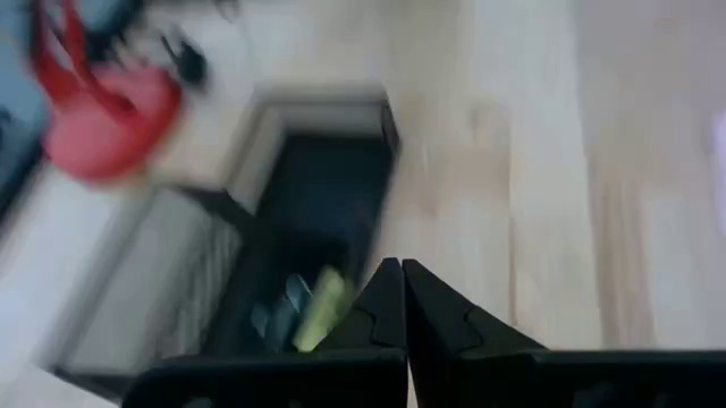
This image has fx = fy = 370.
<question>Is the separation between the spot at (589,137) and the camera under 20 inches?
Options: Yes | No</question>
<answer>Yes</answer>
<question>depth check: the spot at (168,39) vs the spot at (684,336), which is farther
Options: the spot at (684,336) | the spot at (168,39)</question>
<answer>the spot at (168,39)</answer>
<question>What's the depth to the spot at (705,228)?
Options: 8.1 inches | 13.3 inches</question>
<answer>8.1 inches</answer>
